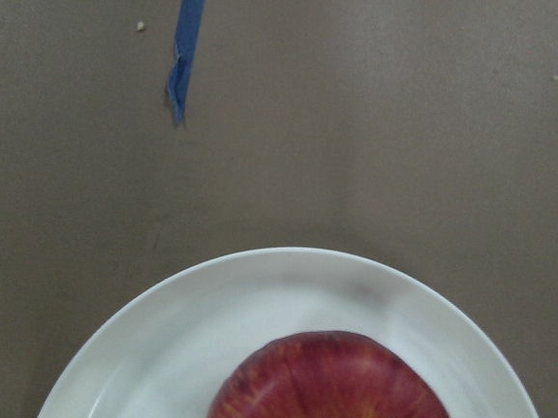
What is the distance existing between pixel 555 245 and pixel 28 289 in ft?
0.707

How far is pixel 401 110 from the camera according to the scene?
193 mm

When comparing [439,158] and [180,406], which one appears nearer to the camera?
[180,406]

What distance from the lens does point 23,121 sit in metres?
0.190

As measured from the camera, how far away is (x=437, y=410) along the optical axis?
0.143m

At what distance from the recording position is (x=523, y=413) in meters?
0.158

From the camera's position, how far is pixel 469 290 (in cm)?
18.3

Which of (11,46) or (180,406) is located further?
(11,46)

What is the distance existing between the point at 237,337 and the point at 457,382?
8.4cm

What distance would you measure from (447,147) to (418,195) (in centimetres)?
2.5

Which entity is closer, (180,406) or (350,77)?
(180,406)

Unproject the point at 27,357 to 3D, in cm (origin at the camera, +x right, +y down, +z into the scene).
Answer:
(-9.8, 5.8, 17.7)

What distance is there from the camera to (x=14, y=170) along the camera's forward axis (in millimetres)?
187

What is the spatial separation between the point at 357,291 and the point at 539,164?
98 mm

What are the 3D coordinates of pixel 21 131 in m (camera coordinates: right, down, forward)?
(-0.107, -0.033, 0.189)

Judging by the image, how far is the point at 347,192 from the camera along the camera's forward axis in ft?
0.616

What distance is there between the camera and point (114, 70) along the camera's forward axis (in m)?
0.193

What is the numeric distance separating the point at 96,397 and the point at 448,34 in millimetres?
205

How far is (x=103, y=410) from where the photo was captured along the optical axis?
0.536ft

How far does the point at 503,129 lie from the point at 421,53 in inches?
1.90

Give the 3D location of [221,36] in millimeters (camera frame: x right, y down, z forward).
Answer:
(-25, -76, 196)
